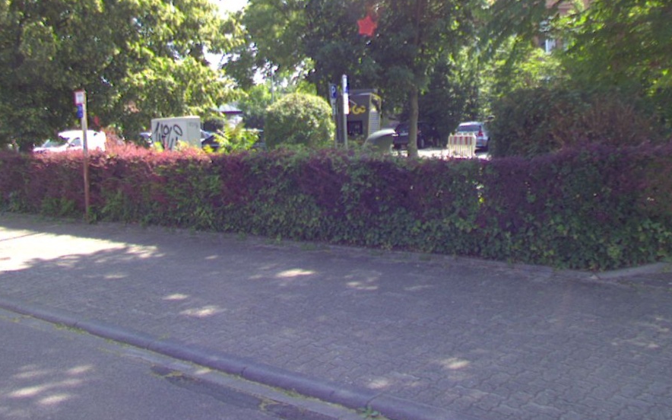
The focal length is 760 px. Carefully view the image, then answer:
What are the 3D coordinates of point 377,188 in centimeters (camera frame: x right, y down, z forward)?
(45, -24, 841)

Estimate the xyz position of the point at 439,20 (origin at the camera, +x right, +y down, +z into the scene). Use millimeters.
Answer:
(3346, -5960, 24270)

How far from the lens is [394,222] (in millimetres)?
8332

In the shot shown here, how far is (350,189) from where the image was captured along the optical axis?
27.8 ft

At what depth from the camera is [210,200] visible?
10.1m

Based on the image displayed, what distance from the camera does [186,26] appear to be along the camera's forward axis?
17984 millimetres

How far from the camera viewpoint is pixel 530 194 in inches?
287

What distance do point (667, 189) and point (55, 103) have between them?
12.9 meters

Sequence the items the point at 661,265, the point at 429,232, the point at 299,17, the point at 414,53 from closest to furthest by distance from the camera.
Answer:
the point at 661,265 < the point at 429,232 < the point at 414,53 < the point at 299,17

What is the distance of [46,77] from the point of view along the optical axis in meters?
14.5

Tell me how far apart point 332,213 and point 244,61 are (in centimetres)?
1888

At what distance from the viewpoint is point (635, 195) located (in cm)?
695

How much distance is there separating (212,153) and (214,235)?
1412mm

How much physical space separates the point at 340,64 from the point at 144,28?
27.8 ft

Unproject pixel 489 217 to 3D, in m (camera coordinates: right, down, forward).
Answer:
(1.50, 0.06, 7.60)

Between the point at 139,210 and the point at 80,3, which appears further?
the point at 80,3

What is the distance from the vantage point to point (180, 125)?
44.1ft

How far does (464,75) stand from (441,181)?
36.8 meters

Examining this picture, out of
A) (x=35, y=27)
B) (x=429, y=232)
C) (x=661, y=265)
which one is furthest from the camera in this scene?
(x=35, y=27)

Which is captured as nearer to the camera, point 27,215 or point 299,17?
point 27,215

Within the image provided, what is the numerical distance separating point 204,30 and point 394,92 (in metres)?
8.93

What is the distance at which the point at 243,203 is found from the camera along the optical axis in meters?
9.64

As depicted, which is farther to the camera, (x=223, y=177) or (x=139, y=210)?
(x=139, y=210)
